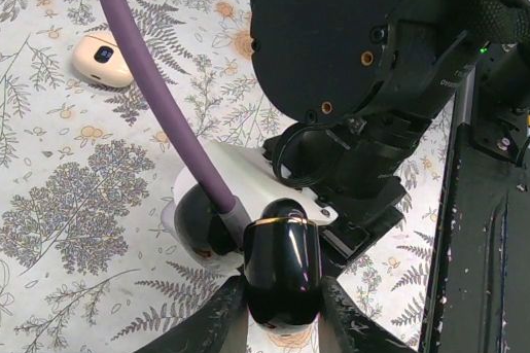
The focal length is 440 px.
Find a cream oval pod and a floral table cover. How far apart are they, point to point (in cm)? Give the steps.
Cream oval pod: at (99, 62), depth ≈ 37.2 cm
Floral table cover: at (18, 259), depth ≈ 31.1 cm
Offset across the image ≈ 16.6 cm
Depth offset = 37.2 - 31.1 = 6.1 cm
Straight-line distance = √(offset across the image² + depth offset²) = √(16.6² + 6.1²) = 17.7 cm
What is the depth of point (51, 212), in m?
0.33
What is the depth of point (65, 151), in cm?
35.4
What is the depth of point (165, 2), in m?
0.45
